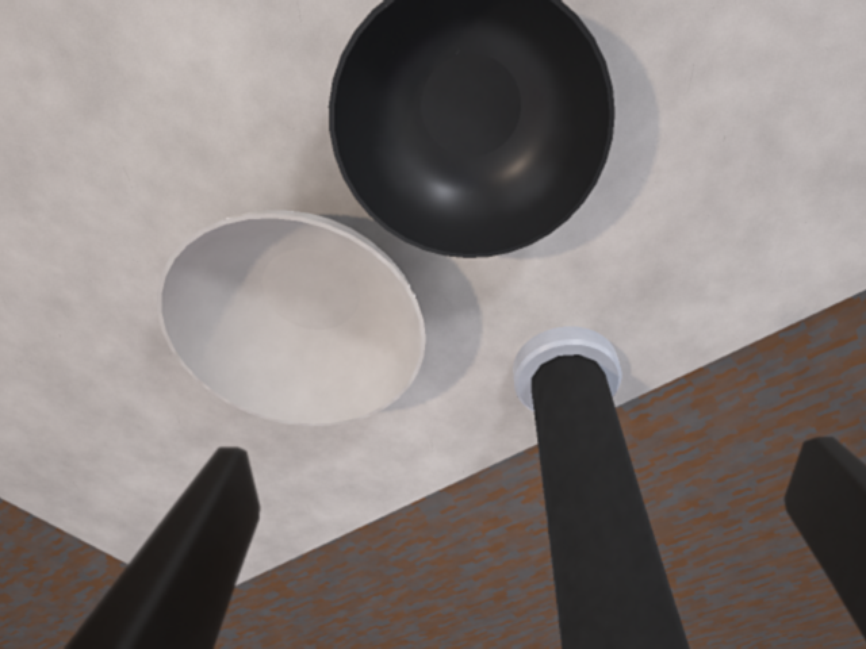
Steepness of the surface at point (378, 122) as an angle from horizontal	45 degrees
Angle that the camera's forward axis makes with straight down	37 degrees
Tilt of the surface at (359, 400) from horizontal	68 degrees
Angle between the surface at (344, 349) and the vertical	55 degrees
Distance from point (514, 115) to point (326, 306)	21 cm
